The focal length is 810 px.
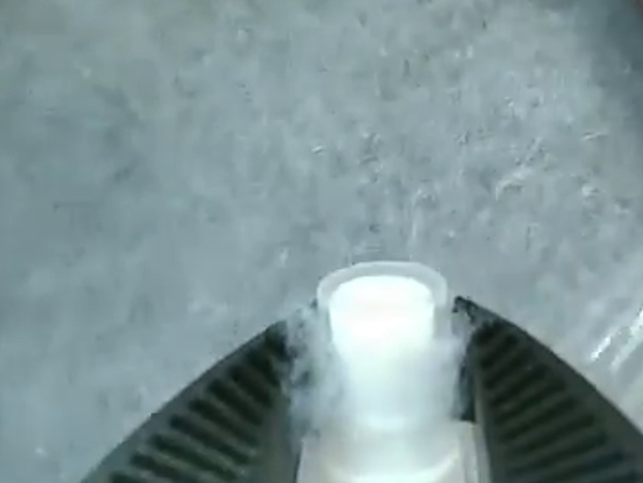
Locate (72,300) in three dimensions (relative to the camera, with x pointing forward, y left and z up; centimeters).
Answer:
(30.4, 9.0, -2.1)

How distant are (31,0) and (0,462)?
17.1 cm

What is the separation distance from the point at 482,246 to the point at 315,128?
0.07 m

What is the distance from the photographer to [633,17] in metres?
0.24

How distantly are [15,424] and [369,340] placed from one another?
23.5cm

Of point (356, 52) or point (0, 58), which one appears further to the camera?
point (0, 58)

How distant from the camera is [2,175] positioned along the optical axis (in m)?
0.31

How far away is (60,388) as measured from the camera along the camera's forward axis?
30.8 centimetres

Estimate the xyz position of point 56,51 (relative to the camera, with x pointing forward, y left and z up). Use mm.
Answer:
(298, 95, 69)

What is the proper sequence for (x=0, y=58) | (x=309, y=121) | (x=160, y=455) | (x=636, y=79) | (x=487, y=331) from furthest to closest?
(x=0, y=58) → (x=309, y=121) → (x=636, y=79) → (x=487, y=331) → (x=160, y=455)

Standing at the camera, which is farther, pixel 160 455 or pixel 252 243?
pixel 252 243

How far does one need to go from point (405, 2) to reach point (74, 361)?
0.17 metres

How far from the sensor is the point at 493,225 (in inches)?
10.25

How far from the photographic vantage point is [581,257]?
0.25 m

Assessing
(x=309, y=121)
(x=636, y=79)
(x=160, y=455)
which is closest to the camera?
(x=160, y=455)

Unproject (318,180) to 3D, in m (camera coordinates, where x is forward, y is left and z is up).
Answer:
(0.275, 0.001, 0.021)

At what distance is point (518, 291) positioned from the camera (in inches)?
10.23

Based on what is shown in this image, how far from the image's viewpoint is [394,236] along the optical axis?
0.27m

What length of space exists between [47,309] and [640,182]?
21.3cm

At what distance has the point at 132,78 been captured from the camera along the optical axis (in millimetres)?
291

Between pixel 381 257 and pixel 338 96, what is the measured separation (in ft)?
0.18

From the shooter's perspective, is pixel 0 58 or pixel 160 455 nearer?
pixel 160 455

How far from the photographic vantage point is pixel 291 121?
0.907 ft
